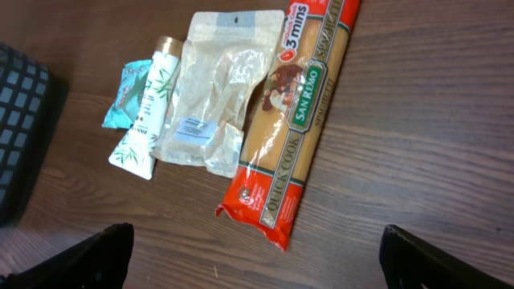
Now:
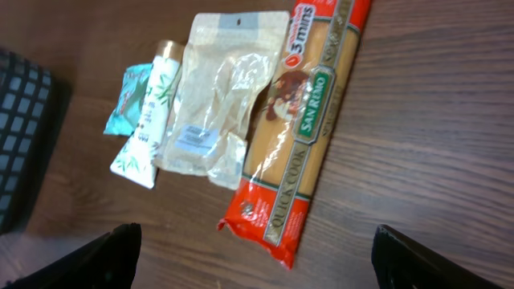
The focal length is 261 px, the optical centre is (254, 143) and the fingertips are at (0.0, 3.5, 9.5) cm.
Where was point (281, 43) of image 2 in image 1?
[276, 40]
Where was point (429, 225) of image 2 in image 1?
[412, 206]
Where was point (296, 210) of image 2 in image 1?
[290, 195]
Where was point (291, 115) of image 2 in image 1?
[286, 105]
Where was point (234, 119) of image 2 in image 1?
[231, 111]
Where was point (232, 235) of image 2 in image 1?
[229, 220]
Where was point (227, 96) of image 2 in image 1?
[225, 90]
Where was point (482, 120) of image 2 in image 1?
[459, 110]
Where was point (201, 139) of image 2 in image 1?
[199, 130]
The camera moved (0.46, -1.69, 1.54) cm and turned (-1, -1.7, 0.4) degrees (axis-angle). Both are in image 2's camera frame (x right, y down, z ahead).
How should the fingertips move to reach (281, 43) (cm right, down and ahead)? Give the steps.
Same point in image 1: (276, 40)
Lens distortion: small
Corrected for the turn = (276, 40) rotated by (1, 1.7, -0.4) degrees = (283, 34)
Parallax in y = 34 - 43 = -9 px, too small to triangulate
Estimated depth ≈ 31.0 cm
Right of the camera = (x - centre x) * depth / focal length = (281 - 254) * 31.0 / 261 = 3.2 cm
Down from the camera = (y - centre y) * depth / focal length = (43 - 143) * 31.0 / 261 = -11.9 cm
Offset = (right, down, depth) - fingertips = (3.2, -11.9, 31.0) - (0.0, 3.5, 9.5) = (3.2, -15.4, 21.5) cm
Between the fingers? no
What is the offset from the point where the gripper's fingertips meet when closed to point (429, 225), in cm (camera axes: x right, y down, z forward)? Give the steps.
Same point in image 1: (412, 206)
Lens distortion: small
Corrected for the turn = (412, 206) rotated by (1, 1.7, -0.4) degrees = (423, 201)
Parallax in y = 201 - 225 = -24 px
Pixels from centre = 201 - 143 = 58 px
Depth = (focal length * move down - pixels from centre * move ahead) / parallax = (261 * (-1.69) - 58 * 1.54) / (-24) = (-441.09 - 89.32) / (-24) = -530.41 / (-24) = 22.1 cm
Right of the camera = (x - centre x) * depth / focal length = (429 - 254) * 22.1 / 261 = 14.8 cm
Down from the camera = (y - centre y) * depth / focal length = (225 - 143) * 22.1 / 261 = 6.9 cm
Offset = (right, down, depth) - fingertips = (14.8, 6.9, 22.1) - (0.0, 3.5, 9.5) = (14.8, 3.4, 12.6) cm
Between the fingers? no
